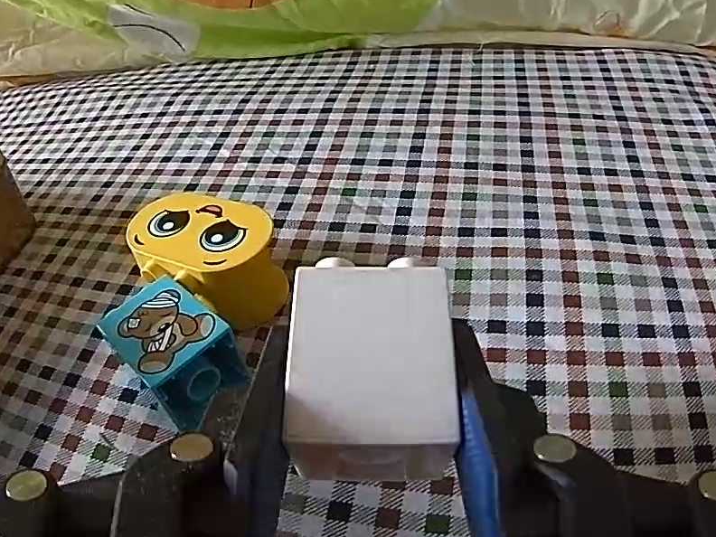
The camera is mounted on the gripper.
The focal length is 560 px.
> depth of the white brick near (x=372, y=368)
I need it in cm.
Looks like 9.8 centimeters.
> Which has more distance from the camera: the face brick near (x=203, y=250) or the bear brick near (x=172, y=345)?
Probably the face brick.
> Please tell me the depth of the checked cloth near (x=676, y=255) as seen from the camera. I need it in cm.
20.1 centimeters or so.
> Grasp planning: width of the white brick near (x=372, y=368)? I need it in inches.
Something like 1.2 inches.
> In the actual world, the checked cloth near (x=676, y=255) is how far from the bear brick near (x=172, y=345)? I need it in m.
The distance is about 0.191 meters.
